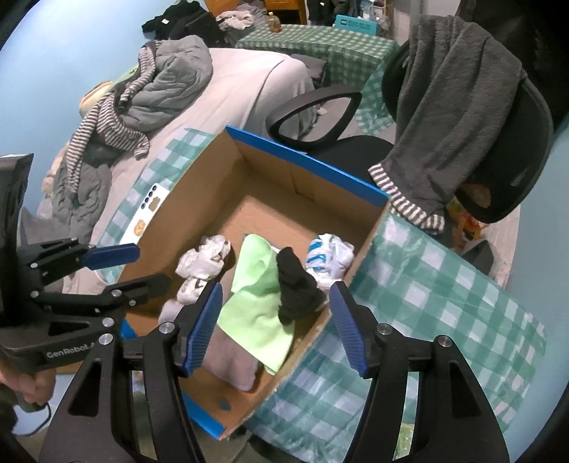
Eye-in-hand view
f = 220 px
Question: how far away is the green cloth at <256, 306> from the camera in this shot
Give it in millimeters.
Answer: 242 mm

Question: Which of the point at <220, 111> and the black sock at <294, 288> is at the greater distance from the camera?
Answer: The point at <220, 111>

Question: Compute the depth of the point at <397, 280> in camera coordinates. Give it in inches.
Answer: 10.1 in

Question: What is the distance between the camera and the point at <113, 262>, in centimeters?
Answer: 15.3 cm

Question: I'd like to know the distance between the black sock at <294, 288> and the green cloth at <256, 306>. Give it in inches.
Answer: 2.4 in

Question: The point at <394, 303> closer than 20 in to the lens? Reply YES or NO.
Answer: YES

